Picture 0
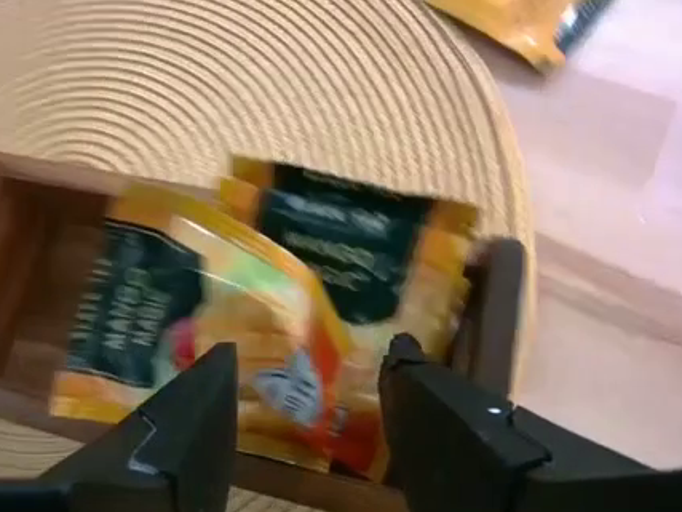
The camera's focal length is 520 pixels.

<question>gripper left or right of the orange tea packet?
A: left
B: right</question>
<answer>B</answer>
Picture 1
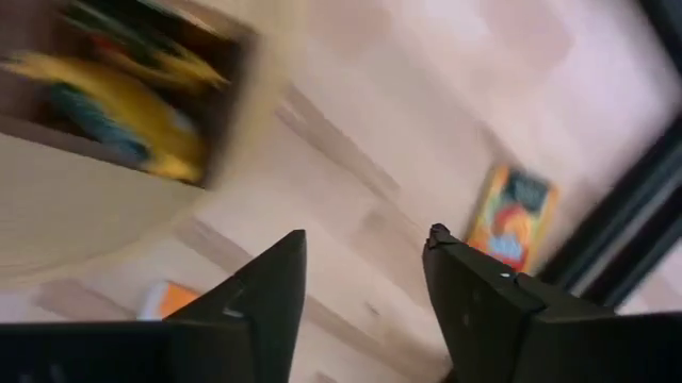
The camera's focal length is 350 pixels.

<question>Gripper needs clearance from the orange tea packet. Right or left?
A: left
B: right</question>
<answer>A</answer>
